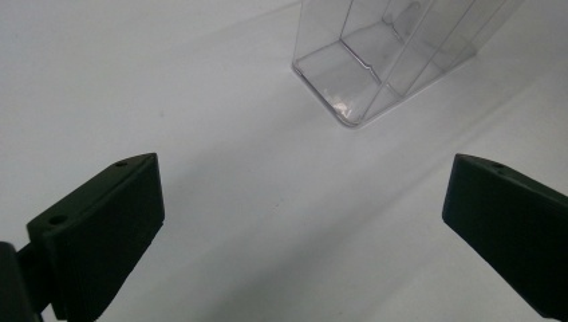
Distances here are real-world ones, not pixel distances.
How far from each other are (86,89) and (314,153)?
132mm

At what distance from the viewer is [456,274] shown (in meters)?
0.135

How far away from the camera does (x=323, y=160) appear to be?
0.509 feet

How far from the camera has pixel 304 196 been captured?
0.475 ft

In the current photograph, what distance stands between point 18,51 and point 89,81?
4.8 cm

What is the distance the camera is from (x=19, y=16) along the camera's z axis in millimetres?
180

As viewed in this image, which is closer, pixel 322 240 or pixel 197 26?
pixel 322 240

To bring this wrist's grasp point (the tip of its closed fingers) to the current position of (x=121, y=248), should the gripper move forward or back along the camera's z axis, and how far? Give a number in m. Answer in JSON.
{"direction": "back", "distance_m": 0.046}

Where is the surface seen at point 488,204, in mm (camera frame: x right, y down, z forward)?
(52, 11, 74)

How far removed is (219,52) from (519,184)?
0.548 feet

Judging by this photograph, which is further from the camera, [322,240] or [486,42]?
[486,42]

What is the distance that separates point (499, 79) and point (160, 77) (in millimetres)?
221

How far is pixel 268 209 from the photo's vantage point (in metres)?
0.140

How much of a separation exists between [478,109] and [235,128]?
0.153 meters

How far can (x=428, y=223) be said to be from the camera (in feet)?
0.475

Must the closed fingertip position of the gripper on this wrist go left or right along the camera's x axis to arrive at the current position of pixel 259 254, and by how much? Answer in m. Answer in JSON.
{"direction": "left", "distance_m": 0.021}

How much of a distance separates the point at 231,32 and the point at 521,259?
0.616 ft

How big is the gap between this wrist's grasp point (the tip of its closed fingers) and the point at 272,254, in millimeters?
41

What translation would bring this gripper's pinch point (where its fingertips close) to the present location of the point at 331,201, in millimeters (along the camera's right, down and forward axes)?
(14, 13, 31)

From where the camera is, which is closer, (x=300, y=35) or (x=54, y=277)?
(x=54, y=277)

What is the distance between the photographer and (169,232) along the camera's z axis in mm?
131

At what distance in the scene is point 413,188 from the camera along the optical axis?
15.3cm

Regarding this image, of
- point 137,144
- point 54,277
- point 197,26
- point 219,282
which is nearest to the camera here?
point 54,277

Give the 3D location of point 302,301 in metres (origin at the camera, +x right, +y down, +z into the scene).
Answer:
(0.008, 0.060, 0.123)

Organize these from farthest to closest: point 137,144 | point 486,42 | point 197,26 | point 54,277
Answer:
point 486,42
point 197,26
point 137,144
point 54,277

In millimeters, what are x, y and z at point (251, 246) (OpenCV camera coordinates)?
(-15, 38, 132)

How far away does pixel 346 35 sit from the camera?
7.90 inches
